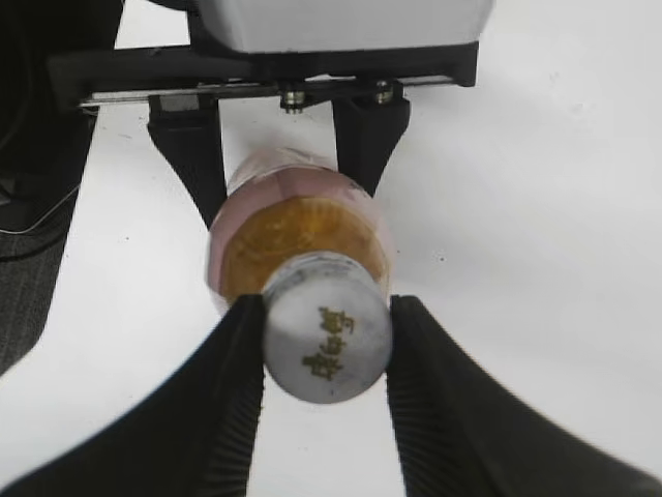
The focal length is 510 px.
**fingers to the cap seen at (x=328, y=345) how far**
16 mm

